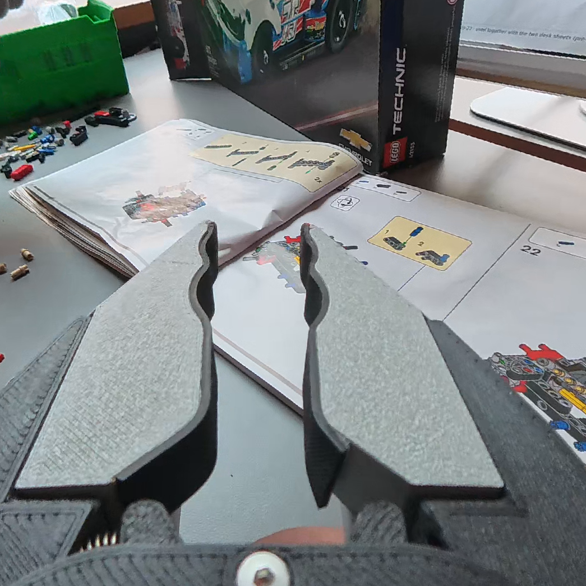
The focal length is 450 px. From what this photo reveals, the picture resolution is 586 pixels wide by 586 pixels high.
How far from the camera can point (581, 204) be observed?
0.304 metres

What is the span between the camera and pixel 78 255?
12.52 inches

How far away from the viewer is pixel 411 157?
0.357 meters

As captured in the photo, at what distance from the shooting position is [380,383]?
0.082 m

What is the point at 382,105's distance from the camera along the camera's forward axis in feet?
1.036

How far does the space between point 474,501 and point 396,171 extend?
32.3 cm

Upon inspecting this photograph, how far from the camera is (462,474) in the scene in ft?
0.225

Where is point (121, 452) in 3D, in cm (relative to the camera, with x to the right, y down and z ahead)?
(-2.6, 2.4, 6.7)

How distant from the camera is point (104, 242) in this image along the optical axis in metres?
0.300

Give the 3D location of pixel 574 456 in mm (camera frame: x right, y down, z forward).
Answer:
(42, 24, 73)

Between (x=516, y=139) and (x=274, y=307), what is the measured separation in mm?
268

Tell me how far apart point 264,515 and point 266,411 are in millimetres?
45

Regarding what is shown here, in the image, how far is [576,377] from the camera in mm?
204

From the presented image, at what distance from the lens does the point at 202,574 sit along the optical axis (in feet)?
0.168

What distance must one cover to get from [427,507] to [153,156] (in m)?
0.435

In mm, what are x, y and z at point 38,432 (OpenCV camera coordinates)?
(-40, 21, 69)
